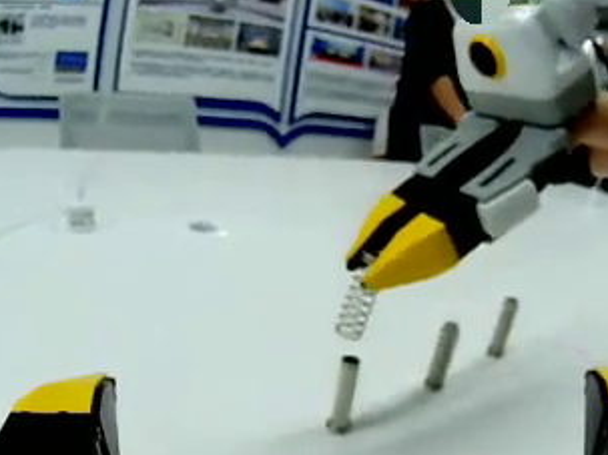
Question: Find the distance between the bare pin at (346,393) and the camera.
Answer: around 0.8 ft

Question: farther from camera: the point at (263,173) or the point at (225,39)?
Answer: the point at (225,39)

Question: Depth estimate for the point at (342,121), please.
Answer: around 8.5 ft

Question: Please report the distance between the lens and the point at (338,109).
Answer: around 8.3 ft

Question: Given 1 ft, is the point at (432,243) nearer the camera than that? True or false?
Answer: true

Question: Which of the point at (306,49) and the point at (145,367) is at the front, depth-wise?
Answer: the point at (145,367)

